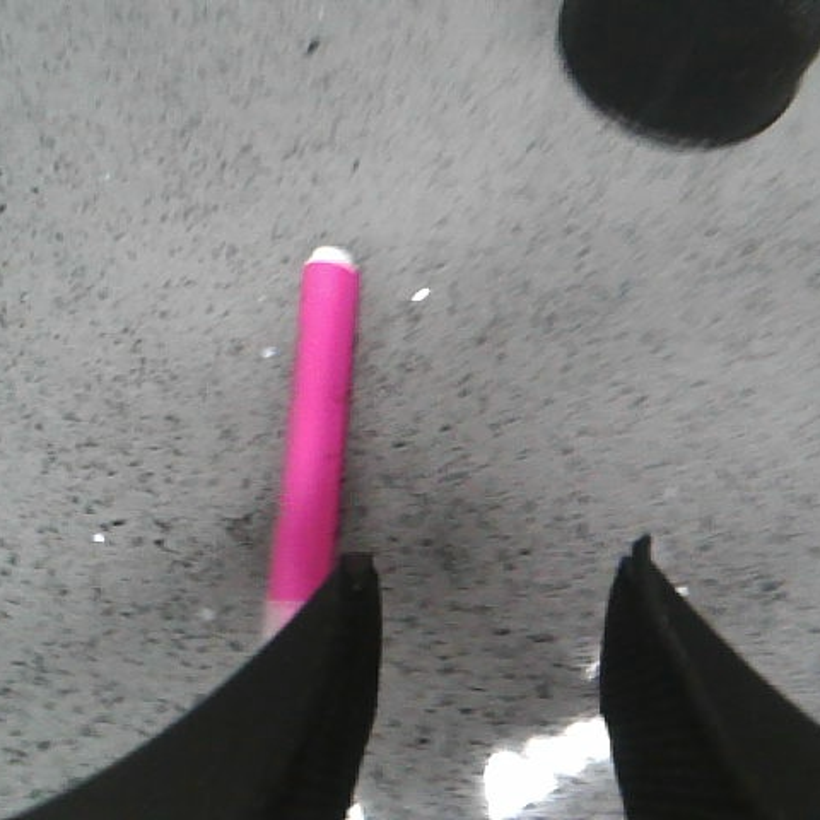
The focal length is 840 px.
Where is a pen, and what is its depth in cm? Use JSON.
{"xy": [311, 448], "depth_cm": 22.8}
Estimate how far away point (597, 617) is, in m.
0.230
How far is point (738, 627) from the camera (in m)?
0.232
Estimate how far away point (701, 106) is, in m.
0.262
